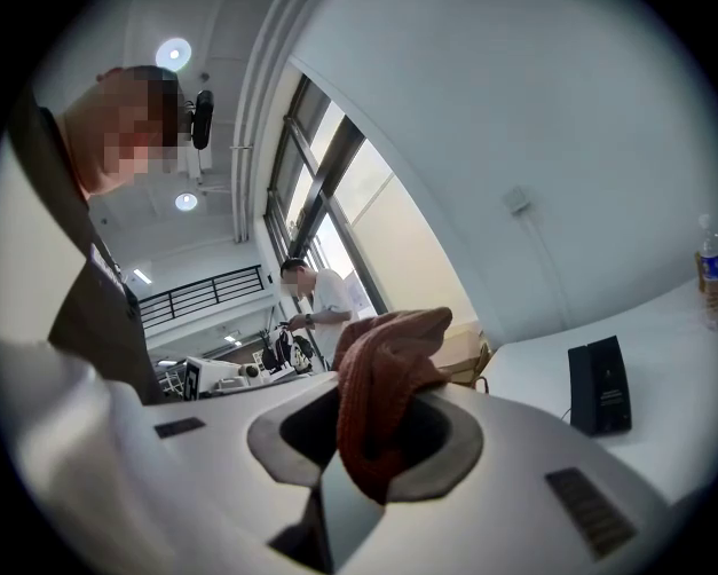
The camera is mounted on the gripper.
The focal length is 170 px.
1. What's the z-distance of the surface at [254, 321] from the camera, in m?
I'd say 4.098 meters.
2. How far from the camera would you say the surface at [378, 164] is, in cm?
123.4 centimeters.
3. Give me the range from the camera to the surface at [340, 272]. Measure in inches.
76.7 inches, roughly.
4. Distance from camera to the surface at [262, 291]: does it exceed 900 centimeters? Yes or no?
no
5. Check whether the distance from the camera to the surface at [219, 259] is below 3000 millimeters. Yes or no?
no
